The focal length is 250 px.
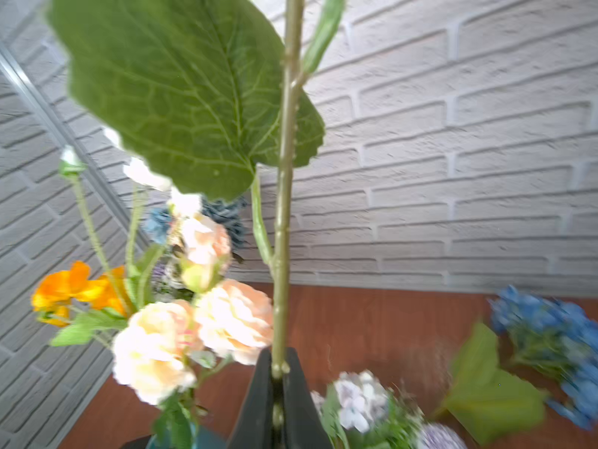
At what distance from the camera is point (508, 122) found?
1.361ft

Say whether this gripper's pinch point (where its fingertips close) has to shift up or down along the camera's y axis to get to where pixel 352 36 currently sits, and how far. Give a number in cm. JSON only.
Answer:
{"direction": "up", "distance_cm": 31.1}

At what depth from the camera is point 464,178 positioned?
47.8 centimetres

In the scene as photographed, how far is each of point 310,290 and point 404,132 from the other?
0.43 metres

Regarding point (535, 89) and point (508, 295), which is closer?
point (535, 89)

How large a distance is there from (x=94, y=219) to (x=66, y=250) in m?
0.12

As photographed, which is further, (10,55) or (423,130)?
(10,55)

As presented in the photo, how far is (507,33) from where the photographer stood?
353 mm

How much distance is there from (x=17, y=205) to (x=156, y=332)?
2.342 ft

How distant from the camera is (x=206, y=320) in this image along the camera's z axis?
206mm

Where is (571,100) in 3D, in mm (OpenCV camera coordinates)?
(386, -164, 387)

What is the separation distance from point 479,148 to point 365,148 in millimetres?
183

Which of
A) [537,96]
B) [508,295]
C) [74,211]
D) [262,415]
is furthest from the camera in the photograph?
[74,211]

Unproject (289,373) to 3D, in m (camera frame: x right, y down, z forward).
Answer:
(-0.003, 0.044, 0.080)

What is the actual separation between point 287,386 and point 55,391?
93.8cm

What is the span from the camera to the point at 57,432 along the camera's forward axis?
2.068ft

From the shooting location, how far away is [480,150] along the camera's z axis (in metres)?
0.45

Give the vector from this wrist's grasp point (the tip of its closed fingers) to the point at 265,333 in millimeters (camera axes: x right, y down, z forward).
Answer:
(-22, 36, 114)

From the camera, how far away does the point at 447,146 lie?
45.3 centimetres

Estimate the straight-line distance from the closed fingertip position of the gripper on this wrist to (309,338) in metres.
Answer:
0.54

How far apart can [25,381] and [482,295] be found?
1.09m

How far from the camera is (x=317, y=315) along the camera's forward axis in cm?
63.7

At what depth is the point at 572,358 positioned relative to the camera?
0.38 m

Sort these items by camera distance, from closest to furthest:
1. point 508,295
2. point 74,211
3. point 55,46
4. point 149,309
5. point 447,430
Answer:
1. point 149,309
2. point 447,430
3. point 508,295
4. point 55,46
5. point 74,211

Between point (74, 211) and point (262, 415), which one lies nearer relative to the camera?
point (262, 415)

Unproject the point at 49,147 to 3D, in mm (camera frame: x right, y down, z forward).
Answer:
(-707, -202, 652)

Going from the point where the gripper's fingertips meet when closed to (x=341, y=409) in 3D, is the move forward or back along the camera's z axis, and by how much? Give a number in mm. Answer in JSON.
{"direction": "forward", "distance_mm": 278}
